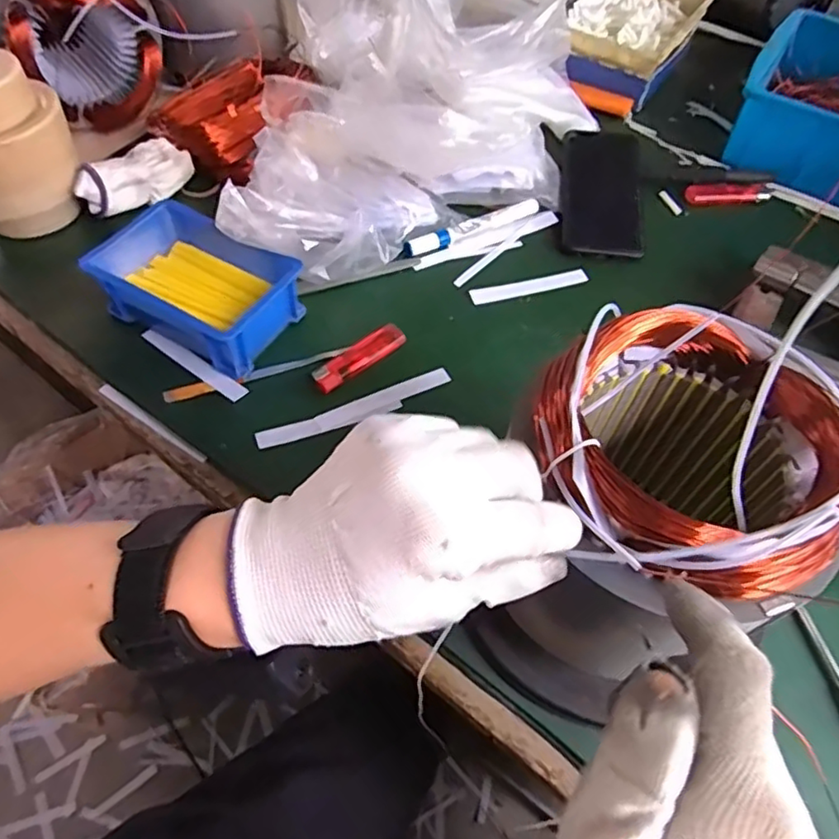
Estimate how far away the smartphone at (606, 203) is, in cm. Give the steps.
Edge pixels: (601, 131), (604, 256)
True size parallel to the image plane ~ 12.4 cm
Size in the image = sqrt((604 - 601)**2 + (256 - 131)**2) = 125 px
Focal length ~ 620 px
Depth = focal length * true size / size in the image = 620 * 12.4 / 125 = 61.5 cm
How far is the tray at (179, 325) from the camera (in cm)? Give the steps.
Edge pixels: (105, 241), (282, 333)
True size parallel to the image plane ~ 16.1 cm
Size in the image = sqrt((282 - 105)**2 + (333 - 241)**2) = 199 px
Depth = focal length * true size / size in the image = 620 * 16.1 / 199 = 50.2 cm
